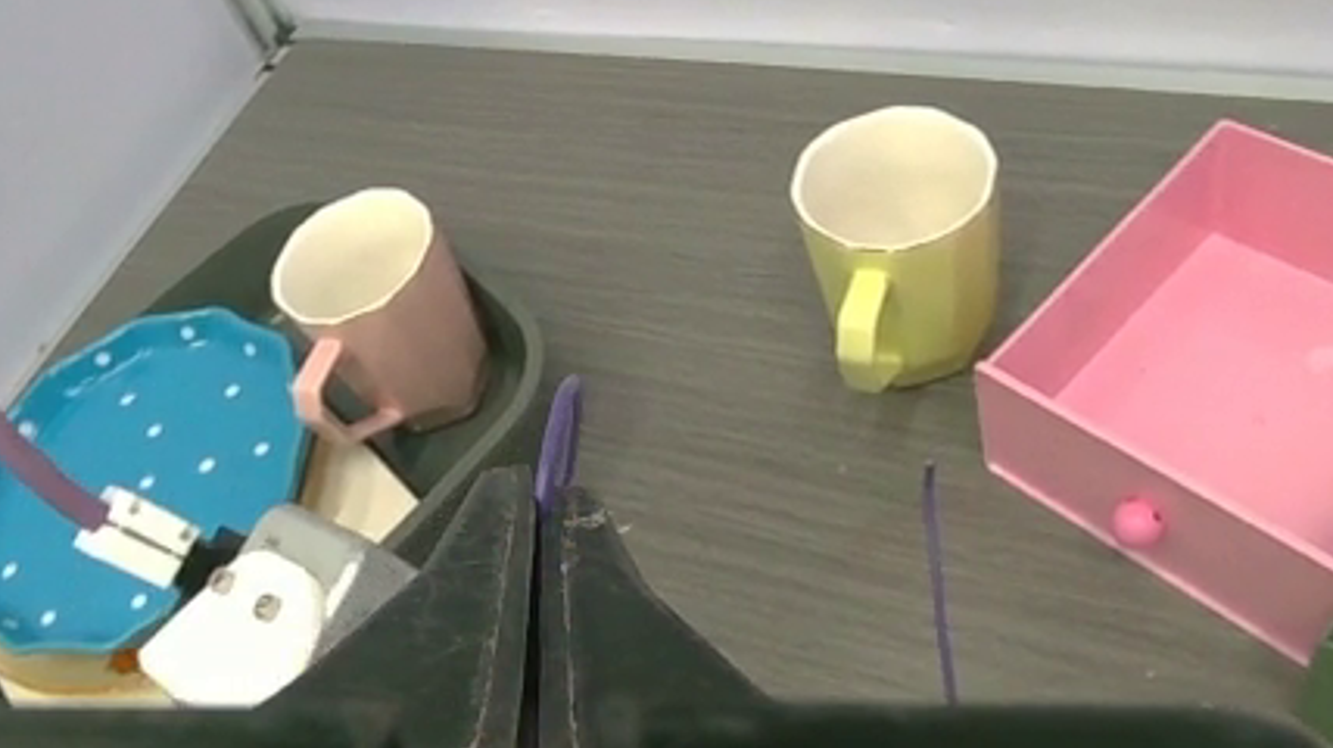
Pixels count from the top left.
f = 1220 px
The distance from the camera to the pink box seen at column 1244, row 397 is 51.1 cm.
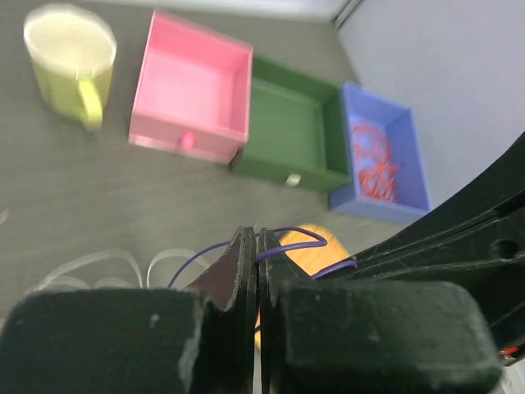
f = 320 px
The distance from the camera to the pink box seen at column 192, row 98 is 50.4 cm.
